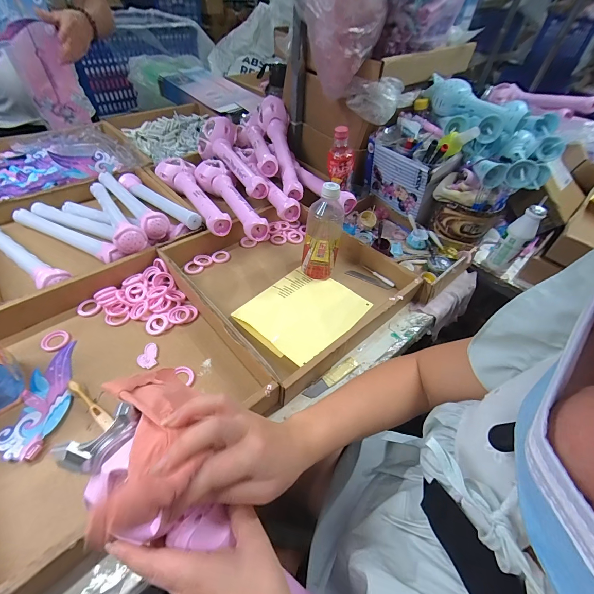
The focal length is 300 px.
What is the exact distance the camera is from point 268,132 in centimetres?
79.8

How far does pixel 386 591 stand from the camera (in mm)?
234

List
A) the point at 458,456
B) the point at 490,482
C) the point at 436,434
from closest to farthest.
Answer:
the point at 490,482
the point at 458,456
the point at 436,434

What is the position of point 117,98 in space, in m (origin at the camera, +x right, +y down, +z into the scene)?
(-1.047, -1.155, 1.735)

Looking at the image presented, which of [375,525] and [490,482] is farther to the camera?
[375,525]

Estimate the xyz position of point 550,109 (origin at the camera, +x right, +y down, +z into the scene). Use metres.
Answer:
(0.859, -0.635, 1.009)

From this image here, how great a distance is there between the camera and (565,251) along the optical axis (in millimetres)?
581

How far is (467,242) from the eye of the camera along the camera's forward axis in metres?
0.67

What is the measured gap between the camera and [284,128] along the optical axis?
0.79 m

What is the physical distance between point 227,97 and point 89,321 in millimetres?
977

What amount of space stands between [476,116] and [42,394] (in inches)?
37.80

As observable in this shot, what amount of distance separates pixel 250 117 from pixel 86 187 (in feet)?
1.59

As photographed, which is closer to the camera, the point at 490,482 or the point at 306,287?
the point at 490,482

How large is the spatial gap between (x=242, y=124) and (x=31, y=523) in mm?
928

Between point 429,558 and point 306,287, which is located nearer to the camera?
point 429,558

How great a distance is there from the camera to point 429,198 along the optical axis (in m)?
0.68

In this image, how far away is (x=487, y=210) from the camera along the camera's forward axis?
61.9cm

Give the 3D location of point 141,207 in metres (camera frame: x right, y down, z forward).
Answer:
(-0.322, -0.185, 0.619)

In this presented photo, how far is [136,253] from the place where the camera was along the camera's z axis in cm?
55.0

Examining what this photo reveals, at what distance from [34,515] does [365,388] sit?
1.297ft

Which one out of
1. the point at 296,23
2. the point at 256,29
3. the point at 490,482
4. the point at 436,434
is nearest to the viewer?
the point at 490,482

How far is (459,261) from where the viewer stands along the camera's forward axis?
1.992 feet

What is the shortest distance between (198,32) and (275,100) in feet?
5.17
